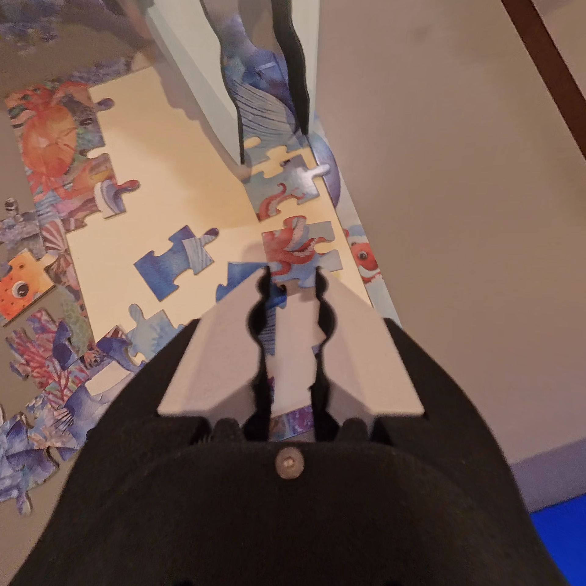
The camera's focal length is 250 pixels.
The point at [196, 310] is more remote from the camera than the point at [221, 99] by 5 cm.
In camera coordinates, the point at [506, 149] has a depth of 17 cm.
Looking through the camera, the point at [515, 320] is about 16 cm away.
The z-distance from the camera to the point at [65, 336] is 17 cm.
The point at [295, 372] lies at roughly 16 cm from the camera.
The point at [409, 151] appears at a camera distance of 18 cm.
